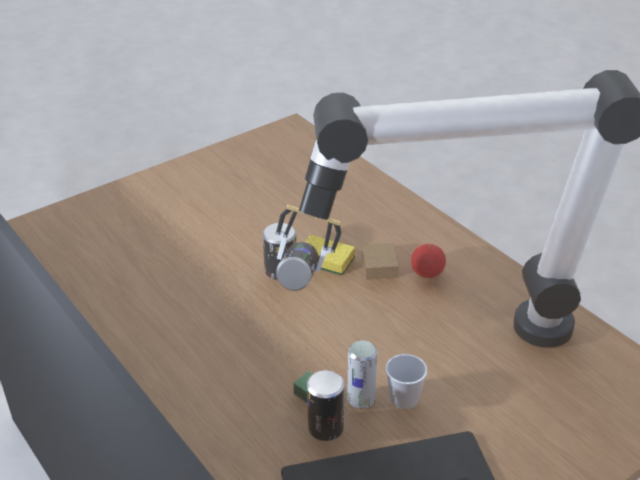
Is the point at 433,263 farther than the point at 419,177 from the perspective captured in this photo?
No

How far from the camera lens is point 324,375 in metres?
1.629

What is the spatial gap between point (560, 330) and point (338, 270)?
19.56 inches

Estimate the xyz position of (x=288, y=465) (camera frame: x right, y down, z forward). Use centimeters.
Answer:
(-5.5, 39.7, 161.1)

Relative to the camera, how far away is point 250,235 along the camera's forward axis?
2.165 metres

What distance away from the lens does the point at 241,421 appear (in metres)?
1.706

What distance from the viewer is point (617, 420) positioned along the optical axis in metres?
1.699

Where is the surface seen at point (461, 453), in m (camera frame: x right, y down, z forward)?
(0.251, 0.379, 1.626)

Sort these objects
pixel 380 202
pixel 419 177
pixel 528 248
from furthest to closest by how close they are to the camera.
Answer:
pixel 419 177
pixel 528 248
pixel 380 202

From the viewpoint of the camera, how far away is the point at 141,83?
415.7 centimetres

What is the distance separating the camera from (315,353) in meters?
1.847

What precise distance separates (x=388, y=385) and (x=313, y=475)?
0.759 feet

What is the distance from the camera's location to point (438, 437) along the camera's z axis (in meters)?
1.655

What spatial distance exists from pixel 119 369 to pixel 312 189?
0.501m

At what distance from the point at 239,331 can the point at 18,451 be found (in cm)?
94.2

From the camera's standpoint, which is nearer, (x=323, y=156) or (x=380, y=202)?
(x=323, y=156)

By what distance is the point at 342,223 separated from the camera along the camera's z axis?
7.217 ft
